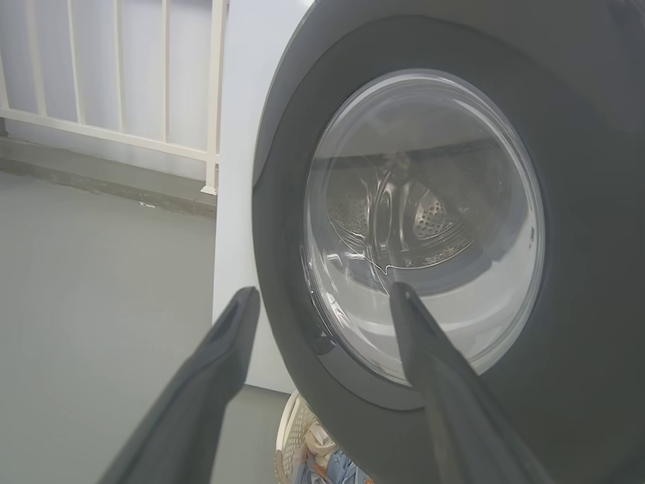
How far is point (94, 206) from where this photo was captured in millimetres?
1376

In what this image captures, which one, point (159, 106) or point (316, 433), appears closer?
point (316, 433)

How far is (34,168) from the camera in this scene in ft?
4.905

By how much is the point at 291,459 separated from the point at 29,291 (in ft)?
2.696

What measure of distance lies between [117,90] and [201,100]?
37.1cm

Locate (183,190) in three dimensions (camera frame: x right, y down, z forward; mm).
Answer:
(-617, -225, 1498)

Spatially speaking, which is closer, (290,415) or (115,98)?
(290,415)

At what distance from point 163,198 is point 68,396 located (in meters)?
0.983

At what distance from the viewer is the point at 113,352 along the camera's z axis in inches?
28.48

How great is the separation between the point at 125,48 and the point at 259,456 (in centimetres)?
154.4

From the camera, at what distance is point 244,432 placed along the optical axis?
0.608m

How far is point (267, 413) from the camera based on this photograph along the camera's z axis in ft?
2.129

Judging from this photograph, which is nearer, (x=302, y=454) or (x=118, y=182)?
(x=302, y=454)

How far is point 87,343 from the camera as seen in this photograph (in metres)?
0.733

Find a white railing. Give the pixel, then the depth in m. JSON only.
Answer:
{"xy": [105, 127], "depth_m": 1.504}

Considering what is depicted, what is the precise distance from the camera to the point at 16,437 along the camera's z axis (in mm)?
524

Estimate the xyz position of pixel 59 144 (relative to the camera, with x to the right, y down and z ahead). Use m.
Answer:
(-1.282, -0.477, 1.639)

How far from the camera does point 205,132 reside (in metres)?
1.451
